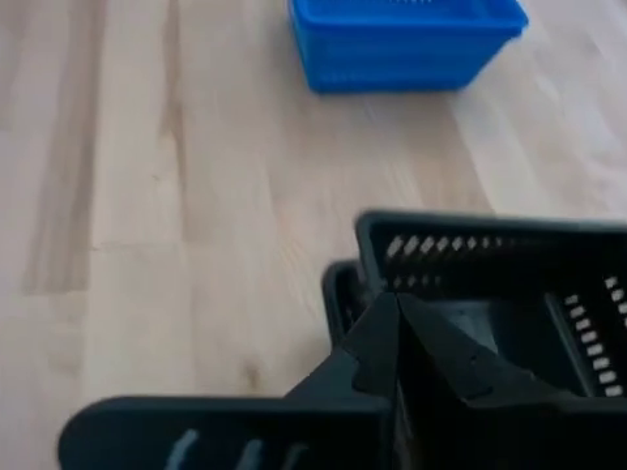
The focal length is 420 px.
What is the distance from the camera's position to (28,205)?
0.221 m

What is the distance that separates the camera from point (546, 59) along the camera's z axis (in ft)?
1.144

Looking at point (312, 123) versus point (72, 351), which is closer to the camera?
point (72, 351)

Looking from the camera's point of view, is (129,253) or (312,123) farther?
(312,123)

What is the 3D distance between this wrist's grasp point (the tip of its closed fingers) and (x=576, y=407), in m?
0.075

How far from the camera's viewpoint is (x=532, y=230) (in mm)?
173

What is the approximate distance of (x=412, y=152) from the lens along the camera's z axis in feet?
0.897

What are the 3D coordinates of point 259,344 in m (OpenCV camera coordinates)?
(-0.025, 0.051, 0.200)

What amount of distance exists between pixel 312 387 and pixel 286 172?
0.201 metres

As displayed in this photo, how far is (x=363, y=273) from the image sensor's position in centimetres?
14.4

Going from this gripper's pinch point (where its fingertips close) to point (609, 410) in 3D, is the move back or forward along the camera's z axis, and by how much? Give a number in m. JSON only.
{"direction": "back", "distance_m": 0.075}

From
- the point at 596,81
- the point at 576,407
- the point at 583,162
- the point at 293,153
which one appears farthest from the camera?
the point at 596,81

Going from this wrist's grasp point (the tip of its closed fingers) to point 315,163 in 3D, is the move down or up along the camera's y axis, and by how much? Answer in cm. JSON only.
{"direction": "up", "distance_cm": 6.2}

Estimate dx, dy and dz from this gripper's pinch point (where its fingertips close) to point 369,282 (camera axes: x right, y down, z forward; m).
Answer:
(-0.002, -0.003, 0.032)

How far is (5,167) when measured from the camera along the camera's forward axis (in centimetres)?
23.1

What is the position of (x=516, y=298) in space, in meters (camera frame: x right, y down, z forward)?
(0.108, 0.034, 0.215)

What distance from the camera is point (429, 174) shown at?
265mm

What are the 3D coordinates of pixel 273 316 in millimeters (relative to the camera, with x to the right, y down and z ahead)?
(-19, 39, 207)

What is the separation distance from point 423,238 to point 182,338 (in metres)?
0.117

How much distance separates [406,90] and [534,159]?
0.103 meters

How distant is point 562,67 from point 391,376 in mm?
386

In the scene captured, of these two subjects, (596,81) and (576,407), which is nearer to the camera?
(576,407)

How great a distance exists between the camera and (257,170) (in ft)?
0.821

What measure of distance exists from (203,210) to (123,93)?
9.8 centimetres

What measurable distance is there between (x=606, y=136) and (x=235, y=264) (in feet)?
0.971

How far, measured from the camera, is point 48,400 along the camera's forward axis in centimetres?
17.9

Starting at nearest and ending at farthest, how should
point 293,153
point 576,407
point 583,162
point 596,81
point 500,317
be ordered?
1. point 576,407
2. point 500,317
3. point 293,153
4. point 583,162
5. point 596,81
